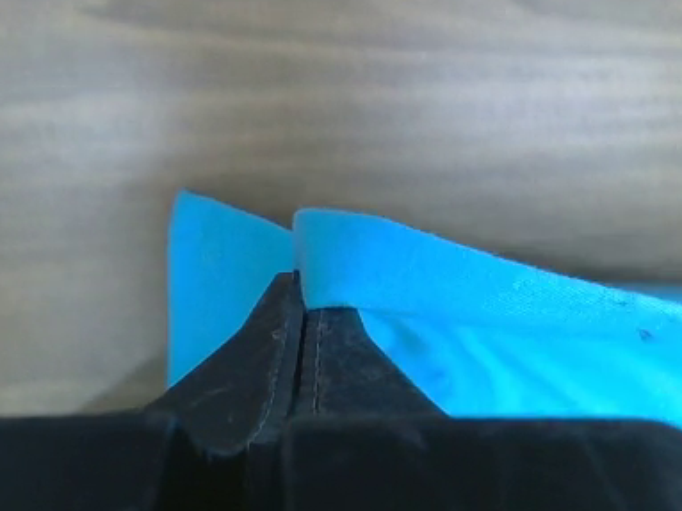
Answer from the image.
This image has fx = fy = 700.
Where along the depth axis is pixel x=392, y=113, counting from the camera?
208 mm

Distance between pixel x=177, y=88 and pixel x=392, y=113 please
64 mm

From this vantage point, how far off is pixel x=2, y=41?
184 mm

